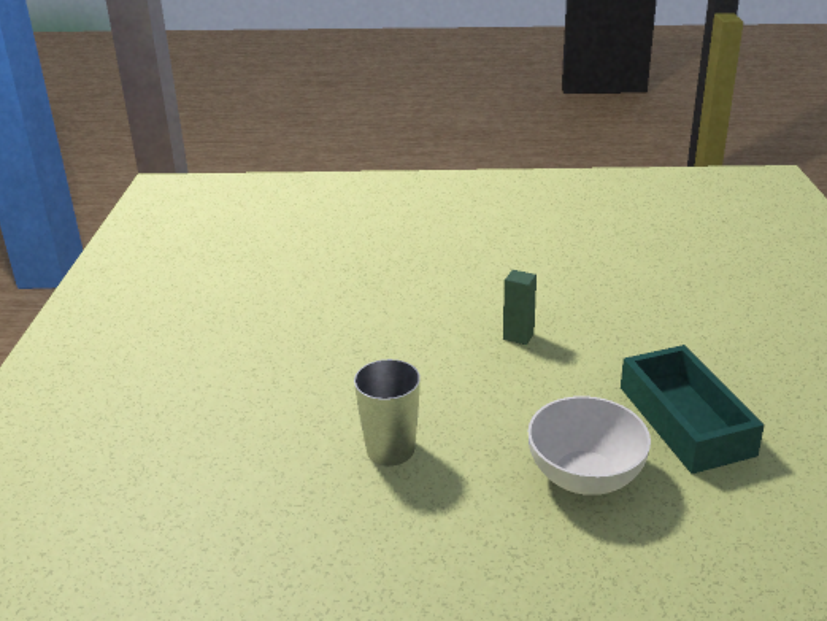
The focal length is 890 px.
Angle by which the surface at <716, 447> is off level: 90 degrees
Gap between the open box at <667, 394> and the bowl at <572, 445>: 0.04 m
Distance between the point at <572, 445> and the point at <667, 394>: 0.13 m
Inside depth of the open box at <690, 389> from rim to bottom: 0.03 m
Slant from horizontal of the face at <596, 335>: 0 degrees
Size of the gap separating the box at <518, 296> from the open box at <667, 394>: 0.12 m
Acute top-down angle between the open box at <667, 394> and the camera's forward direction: 16 degrees
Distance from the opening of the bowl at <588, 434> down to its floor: 0.04 m
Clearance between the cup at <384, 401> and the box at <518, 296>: 0.18 m
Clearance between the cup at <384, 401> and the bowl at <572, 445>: 0.10 m
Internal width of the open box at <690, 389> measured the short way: 0.05 m
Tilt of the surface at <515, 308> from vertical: 0 degrees
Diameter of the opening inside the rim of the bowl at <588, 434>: 0.10 m
